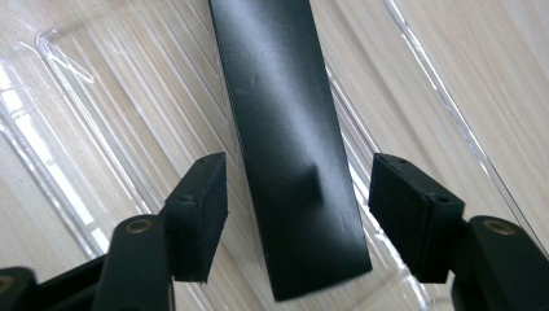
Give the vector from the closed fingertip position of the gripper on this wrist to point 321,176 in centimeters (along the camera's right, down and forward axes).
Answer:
(1.3, 0.1, 1.7)

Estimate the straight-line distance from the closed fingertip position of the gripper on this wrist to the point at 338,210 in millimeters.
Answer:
31

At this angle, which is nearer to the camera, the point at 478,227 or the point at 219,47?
the point at 478,227

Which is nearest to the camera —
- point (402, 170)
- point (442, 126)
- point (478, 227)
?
point (478, 227)

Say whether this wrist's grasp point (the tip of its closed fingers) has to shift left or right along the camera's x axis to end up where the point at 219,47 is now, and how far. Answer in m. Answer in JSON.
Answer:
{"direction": "left", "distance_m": 0.034}

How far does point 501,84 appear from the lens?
227 mm

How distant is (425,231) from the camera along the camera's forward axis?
0.07m

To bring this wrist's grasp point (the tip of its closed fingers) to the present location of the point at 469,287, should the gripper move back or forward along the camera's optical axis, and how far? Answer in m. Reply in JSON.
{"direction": "back", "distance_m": 0.048}

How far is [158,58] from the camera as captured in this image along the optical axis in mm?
179

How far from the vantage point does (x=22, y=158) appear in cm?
16.2

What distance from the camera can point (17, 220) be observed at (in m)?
0.16

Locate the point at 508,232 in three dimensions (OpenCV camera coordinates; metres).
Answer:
(0.055, 0.018, 0.065)

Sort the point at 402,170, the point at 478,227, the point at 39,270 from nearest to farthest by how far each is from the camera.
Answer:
the point at 478,227 < the point at 402,170 < the point at 39,270

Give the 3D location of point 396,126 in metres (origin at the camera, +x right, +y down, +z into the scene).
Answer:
(0.091, -0.022, 0.207)

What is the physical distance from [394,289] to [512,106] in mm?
176

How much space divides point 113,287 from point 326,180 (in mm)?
97

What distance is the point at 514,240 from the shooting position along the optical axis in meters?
0.06

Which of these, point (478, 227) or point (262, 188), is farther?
point (262, 188)

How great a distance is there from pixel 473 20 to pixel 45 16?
306 millimetres

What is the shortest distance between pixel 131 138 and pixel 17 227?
0.259ft

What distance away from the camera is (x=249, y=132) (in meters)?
0.13

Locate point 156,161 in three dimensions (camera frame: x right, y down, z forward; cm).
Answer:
(-7.3, 0.3, 17.4)

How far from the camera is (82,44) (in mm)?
171

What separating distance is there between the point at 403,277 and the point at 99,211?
20.6 cm

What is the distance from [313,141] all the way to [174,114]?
9.7cm

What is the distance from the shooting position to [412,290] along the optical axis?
0.20m

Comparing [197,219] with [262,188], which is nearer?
[197,219]
